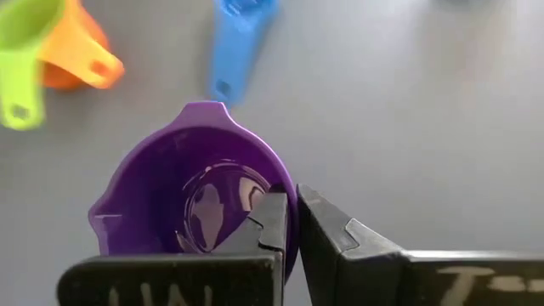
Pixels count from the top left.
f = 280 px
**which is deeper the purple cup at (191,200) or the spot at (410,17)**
The spot at (410,17) is deeper.

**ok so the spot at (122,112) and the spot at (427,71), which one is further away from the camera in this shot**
The spot at (122,112) is more distant.

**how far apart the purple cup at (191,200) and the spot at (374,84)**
Somewhere around 161 mm.

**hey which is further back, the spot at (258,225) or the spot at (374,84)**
the spot at (374,84)

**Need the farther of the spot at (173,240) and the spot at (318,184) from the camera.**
I'd go with the spot at (318,184).

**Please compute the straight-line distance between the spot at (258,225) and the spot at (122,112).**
I'd say 225 mm.

